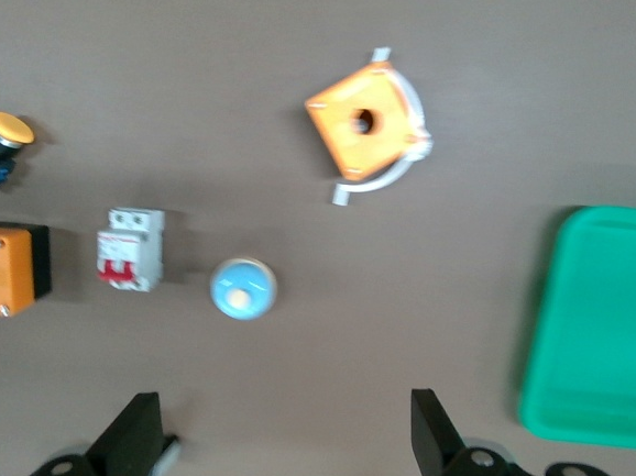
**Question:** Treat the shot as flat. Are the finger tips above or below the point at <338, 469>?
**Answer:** above

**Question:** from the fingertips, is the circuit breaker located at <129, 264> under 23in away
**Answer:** yes

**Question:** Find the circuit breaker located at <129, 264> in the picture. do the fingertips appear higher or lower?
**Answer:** lower

